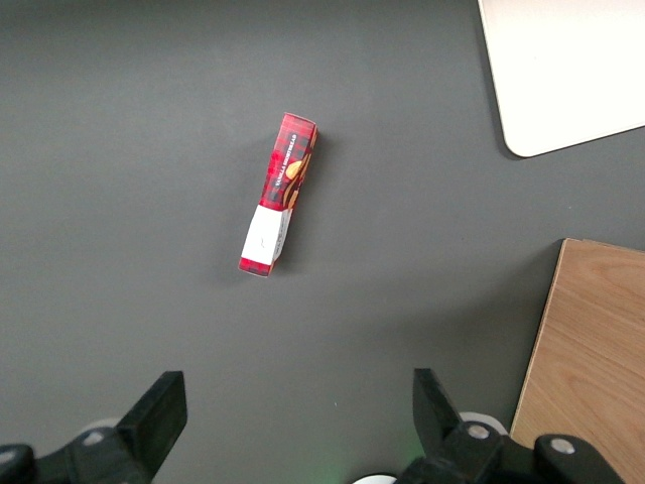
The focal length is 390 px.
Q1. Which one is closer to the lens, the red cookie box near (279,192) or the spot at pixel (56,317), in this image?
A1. red cookie box near (279,192)

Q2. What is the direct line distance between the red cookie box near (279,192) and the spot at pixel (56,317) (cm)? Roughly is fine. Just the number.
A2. 44

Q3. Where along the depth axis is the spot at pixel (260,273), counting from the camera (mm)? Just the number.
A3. 540

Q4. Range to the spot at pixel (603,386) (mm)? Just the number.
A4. 488

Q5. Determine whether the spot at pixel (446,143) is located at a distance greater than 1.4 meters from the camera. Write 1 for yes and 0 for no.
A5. 0

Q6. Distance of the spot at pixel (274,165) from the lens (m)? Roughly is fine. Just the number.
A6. 0.51

